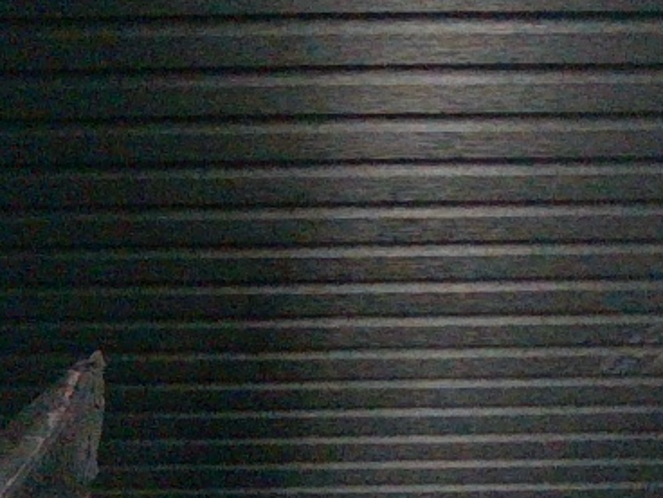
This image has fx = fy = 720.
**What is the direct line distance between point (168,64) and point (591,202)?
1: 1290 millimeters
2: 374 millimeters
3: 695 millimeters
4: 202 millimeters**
4

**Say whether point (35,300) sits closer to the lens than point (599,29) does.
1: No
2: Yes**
1

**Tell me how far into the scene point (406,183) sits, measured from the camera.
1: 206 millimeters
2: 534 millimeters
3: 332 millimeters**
3

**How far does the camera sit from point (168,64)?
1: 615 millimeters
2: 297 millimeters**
2

